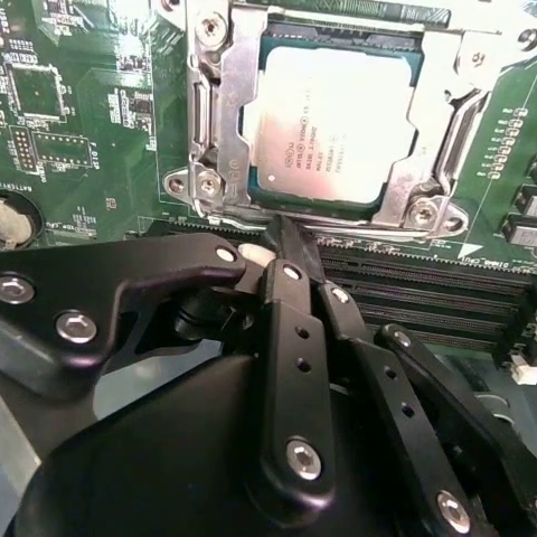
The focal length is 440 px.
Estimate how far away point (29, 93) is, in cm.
14.2
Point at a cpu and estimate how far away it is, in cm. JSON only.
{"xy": [330, 125], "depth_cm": 12.7}
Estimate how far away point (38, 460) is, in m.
0.060
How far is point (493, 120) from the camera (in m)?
0.127
